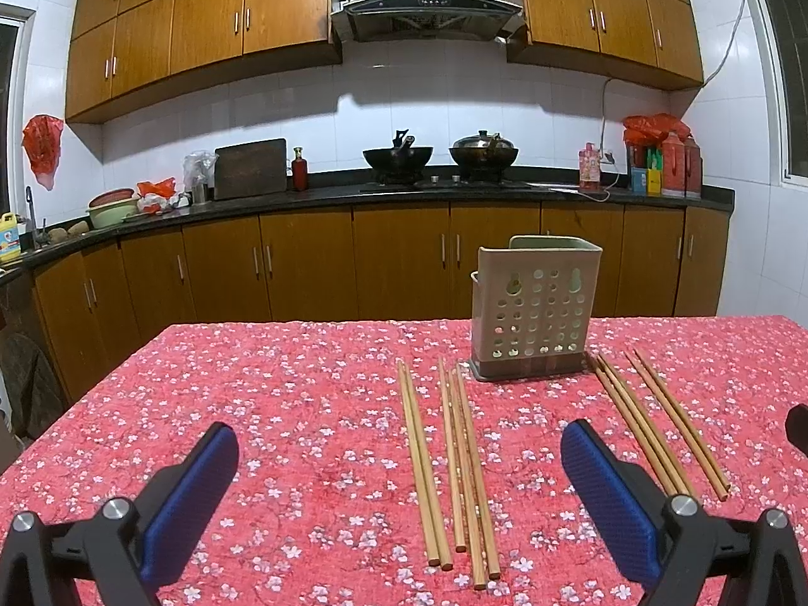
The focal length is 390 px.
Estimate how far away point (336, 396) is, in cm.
39.6
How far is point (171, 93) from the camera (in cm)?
165.9
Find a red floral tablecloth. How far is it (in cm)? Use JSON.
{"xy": [277, 412], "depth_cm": 36.6}
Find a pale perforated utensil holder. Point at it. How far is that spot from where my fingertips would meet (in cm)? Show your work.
Where the fingertips would meet: at (401, 419), depth ~ 13.1 cm
Pale perforated utensil holder: at (537, 310), depth ~ 38.7 cm
Ahead = object depth - fingertip depth = 38.7 - 13.1 = 25.6 cm
Right of the fingertips ~ 14.0 cm
Down from the fingertips ~ -4.2 cm
Total distance = sqrt(ahead**2 + right**2 + down**2) = sqrt(25.6**2 + 14.0**2 + (-4.2)**2) = 29.5 cm
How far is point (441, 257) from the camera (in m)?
1.55
